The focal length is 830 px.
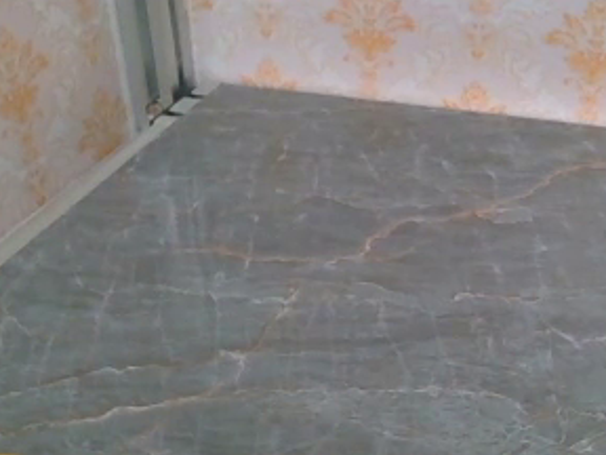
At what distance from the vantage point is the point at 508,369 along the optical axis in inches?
11.47

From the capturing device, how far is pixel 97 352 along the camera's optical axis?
318mm

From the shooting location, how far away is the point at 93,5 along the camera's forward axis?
52.7 centimetres

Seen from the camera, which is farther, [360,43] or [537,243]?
[360,43]

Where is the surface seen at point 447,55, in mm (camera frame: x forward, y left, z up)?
(515, -91, 109)

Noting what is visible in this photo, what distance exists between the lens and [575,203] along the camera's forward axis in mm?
386

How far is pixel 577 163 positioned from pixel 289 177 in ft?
0.494

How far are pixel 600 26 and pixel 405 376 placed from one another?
0.928 feet

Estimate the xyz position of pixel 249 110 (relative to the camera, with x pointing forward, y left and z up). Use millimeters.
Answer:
(497, 31, 69)

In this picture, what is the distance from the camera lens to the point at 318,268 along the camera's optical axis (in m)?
0.354

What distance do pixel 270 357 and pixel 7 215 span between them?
23.8cm

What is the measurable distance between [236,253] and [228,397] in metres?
0.088

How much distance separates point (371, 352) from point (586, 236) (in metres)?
0.123

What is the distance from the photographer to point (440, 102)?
1.741 feet

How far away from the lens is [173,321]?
33.1 cm

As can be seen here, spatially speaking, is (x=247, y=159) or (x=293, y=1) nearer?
(x=247, y=159)

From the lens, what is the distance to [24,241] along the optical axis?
1.275ft

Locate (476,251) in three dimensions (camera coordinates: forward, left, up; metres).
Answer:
(0.356, -0.076, -0.011)

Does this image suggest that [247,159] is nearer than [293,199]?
No

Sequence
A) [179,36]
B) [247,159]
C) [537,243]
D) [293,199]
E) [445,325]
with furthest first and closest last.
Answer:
[179,36]
[247,159]
[293,199]
[537,243]
[445,325]

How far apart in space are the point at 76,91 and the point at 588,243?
1.066 ft

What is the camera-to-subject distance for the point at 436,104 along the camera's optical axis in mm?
533

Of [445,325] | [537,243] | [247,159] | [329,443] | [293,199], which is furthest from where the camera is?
[247,159]
